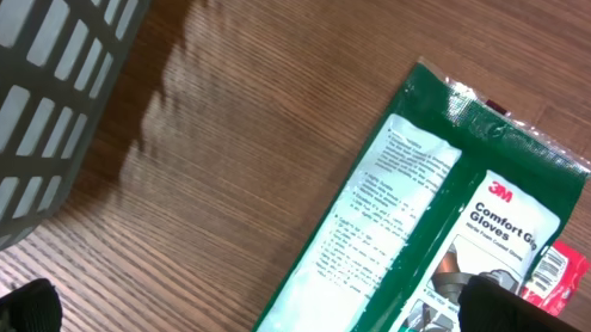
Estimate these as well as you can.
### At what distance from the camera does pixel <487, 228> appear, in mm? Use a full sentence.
The estimated depth of pixel <487, 228> from the camera is 254 mm.

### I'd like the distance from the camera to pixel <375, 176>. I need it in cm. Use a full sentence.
Seen from the camera, pixel <375, 176> lies at a depth of 25.5 cm.

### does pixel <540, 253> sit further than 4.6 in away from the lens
yes

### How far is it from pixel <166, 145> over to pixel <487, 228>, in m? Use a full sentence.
The direct distance between pixel <166, 145> and pixel <487, 228> works out to 0.214 m.

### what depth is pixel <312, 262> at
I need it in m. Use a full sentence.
Pixel <312, 262> sits 0.245 m from the camera.

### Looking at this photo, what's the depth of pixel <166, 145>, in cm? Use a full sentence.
The z-distance from the camera to pixel <166, 145> is 25.6 cm.

